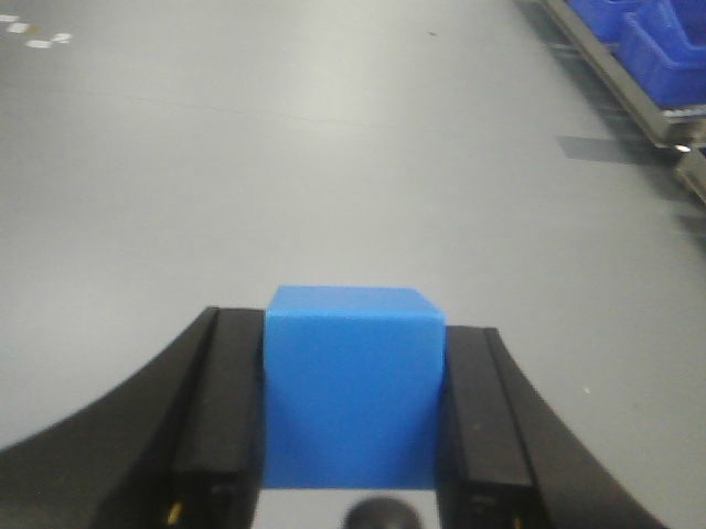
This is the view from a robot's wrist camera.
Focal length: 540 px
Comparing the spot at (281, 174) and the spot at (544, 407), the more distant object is the spot at (281, 174).
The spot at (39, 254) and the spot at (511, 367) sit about 1.43m from each other.
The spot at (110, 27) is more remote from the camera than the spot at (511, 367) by 2.06m.
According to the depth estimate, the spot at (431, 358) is 0.10m from the camera.
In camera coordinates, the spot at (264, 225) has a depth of 1.49m.
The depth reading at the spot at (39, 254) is 1.32m.
